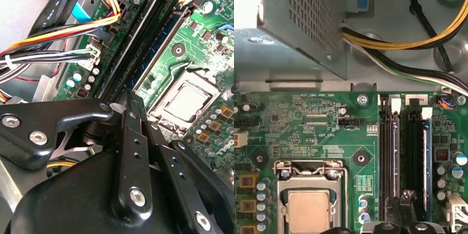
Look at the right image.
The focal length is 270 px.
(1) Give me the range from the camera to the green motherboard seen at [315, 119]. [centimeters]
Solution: Around 20.5 centimeters
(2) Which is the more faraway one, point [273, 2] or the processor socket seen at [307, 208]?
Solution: The processor socket seen at [307, 208]
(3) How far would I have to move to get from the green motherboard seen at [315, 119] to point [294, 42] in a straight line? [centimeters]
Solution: Around 12.3 centimeters
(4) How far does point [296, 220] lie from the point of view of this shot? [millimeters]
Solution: Around 204 millimeters
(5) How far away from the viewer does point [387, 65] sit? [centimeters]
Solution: Around 19.0 centimeters
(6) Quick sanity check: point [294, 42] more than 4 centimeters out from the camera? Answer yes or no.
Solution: Yes
